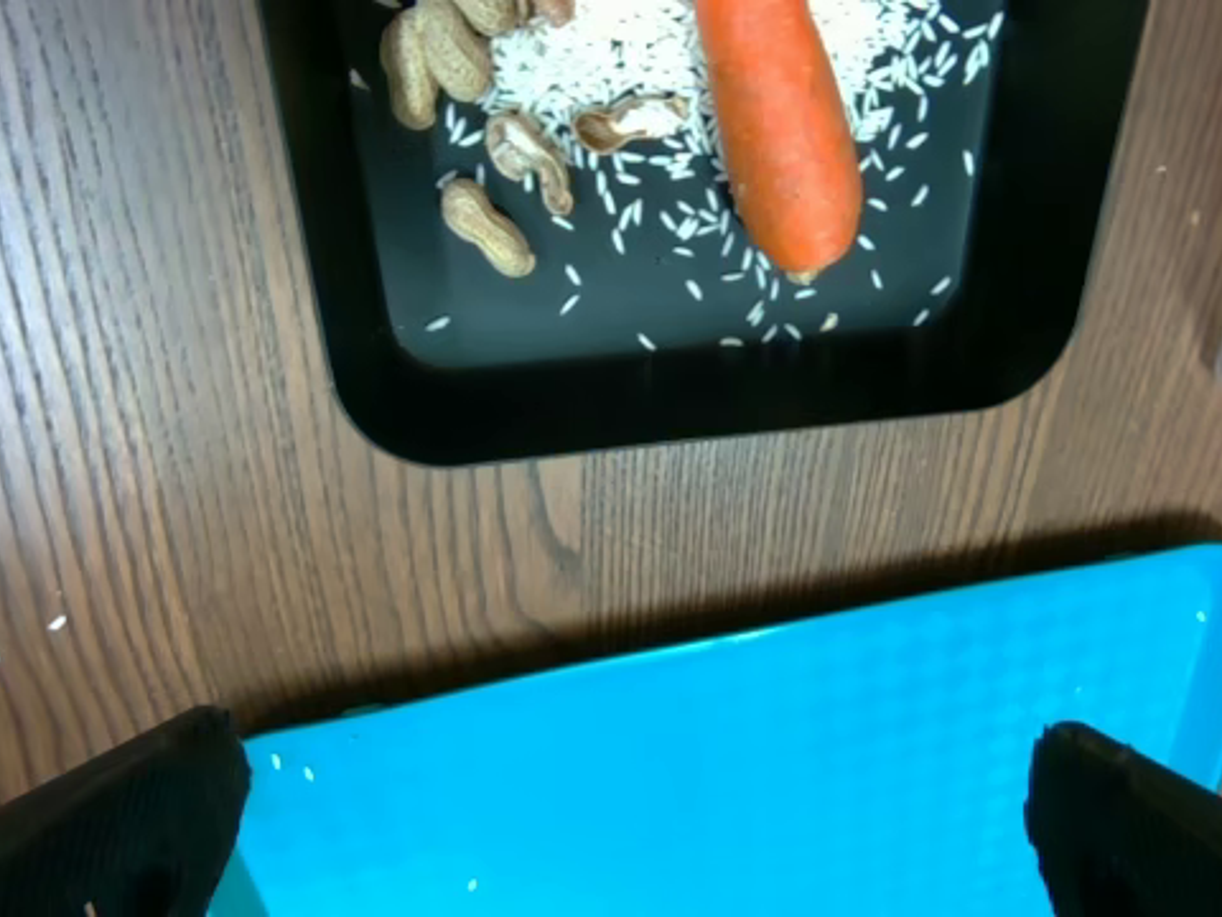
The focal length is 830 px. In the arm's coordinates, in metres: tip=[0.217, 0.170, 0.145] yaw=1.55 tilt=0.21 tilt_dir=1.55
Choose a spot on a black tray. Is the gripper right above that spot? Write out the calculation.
Black tray: pixel (525, 385)
Where the gripper would land: (522, 347)
Error right in the image ≈ 0.000 m
Error up in the image ≈ -0.010 m
Image right, in the arm's axes = (cos(yaw), sin(yaw)) = (cos(1.55), sin(1.55)) = (0.021, 1.000)
Image up, in the arm's axes = (-sin(yaw), cos(yaw)) = (-1.000, 0.021)
Move = error right * image right + error up * image up = 0.000 * (0.021, 1.000) + (-0.010) * (-1.000, 0.021) = (0.010, 0.000) m
Goal = tip + move = (0.217, 0.170) + (0.010, 0.000) = (0.227, 0.170) m
Distance to move = sqrt(0.010^2 + 0.000^2) = 0.010 m
Lined up (within 0.02 m)? 0.010 < 0.02, so yes
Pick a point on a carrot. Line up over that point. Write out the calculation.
Carrot: pixel (780, 110)
Where the gripper would land: (522, 347)
Error right in the image ≈ 0.059 m
Error up in the image ≈ 0.061 m
Image right, in the arm's axes = (cos(yaw), sin(yaw)) = (cos(1.55), sin(1.55)) = (0.021, 1.000)
Image up, in the arm's axes = (-sin(yaw), cos(yaw)) = (-1.000, 0.021)
Move = error right * image right + error up * image up = 0.059 * (0.021, 1.000) + 0.061 * (-1.000, 0.021) = (-0.060, 0.060) m
Goal = tip + move = (0.217, 0.170) + (-0.060, 0.060) = (0.157, 0.230) m
Distance to move = sqrt((-0.060)^2 + 0.060^2) = 0.085 m
Lined up before the move (within 0.02 m)? 0.085 >= 0.02, so no
